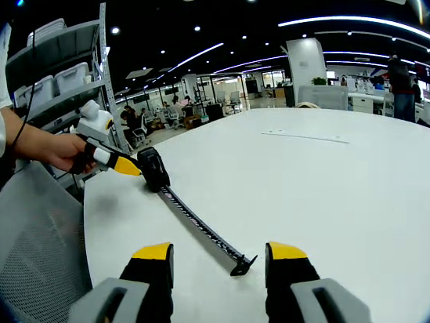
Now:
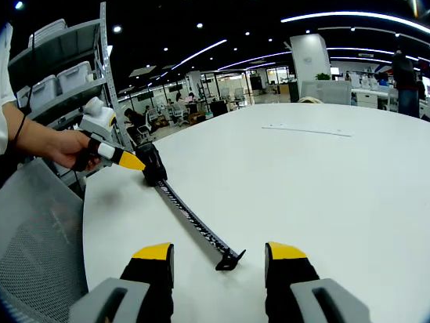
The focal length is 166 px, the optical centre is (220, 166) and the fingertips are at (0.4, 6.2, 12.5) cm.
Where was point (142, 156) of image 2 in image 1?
[144, 162]
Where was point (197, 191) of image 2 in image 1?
[202, 198]
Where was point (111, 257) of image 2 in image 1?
[113, 262]
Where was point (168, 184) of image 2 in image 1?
[171, 190]
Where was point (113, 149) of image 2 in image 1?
[109, 154]
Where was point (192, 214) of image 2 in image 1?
[200, 221]
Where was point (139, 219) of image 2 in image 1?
[143, 225]
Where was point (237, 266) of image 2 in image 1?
[249, 271]
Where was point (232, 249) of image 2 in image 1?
[245, 255]
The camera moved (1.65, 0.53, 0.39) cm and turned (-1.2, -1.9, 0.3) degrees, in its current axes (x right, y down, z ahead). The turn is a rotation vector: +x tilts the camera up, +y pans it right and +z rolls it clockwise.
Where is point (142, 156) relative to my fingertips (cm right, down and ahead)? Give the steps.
In image 1: (144, 162)
Lens distortion: small
With the camera's turn undone = (144, 162) rotated by (1.2, 1.9, -0.3) degrees = (150, 159)
Shift in x = 150 − 142 = 8 px, too small to triangulate
Estimated depth ≈ 31.3 cm
Right of the camera ≈ -16.0 cm
Down from the camera ≈ -2.1 cm
From the fingertips = (right, down, depth) − fingertips = (-16.0, -2.1, 31.3) − (0.4, 6.2, 12.5) = (-16.4, -8.3, 18.8) cm
Is that point where the fingertips would close? no
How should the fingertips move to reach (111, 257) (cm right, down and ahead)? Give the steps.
In image 1: (113, 262)
Lens distortion: too large to triangulate
Estimated depth ≈ 16.3 cm
Right of the camera ≈ -14.7 cm
Down from the camera ≈ 12.2 cm
From the fingertips = (right, down, depth) − fingertips = (-14.7, 12.2, 16.3) − (0.4, 6.2, 12.5) = (-15.1, 6.0, 3.8) cm
Is that point where the fingertips would close? no
